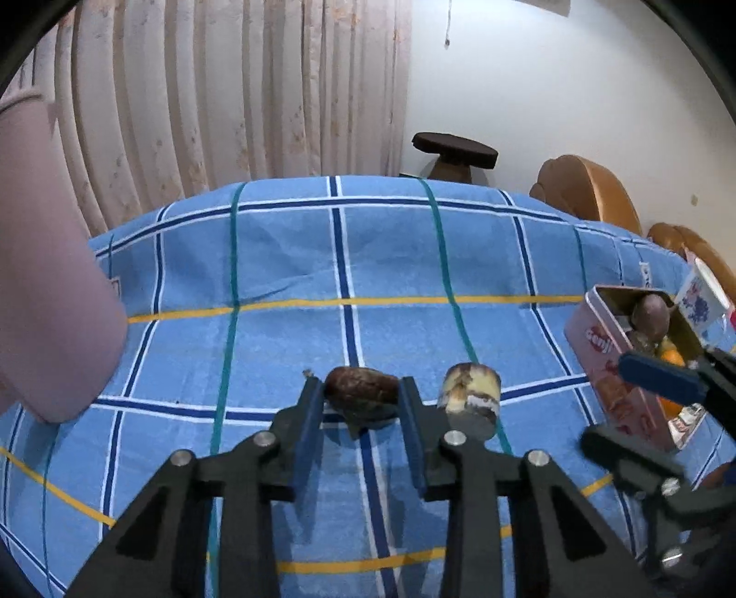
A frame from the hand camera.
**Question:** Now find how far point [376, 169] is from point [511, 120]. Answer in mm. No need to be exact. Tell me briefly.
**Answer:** roughly 1193 mm

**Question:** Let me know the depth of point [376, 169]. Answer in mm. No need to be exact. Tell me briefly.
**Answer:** About 1824 mm from the camera.

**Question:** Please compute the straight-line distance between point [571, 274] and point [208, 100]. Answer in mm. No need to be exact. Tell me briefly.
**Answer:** 1053 mm or so.

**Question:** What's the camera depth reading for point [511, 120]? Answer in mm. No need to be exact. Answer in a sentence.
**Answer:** It's 1571 mm away.

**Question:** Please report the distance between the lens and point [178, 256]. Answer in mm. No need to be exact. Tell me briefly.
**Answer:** 187 mm or so.

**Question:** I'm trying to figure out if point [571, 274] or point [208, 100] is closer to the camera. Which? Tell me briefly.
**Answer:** Should be point [571, 274].

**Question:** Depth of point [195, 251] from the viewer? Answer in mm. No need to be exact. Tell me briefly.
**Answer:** 186 mm from the camera.

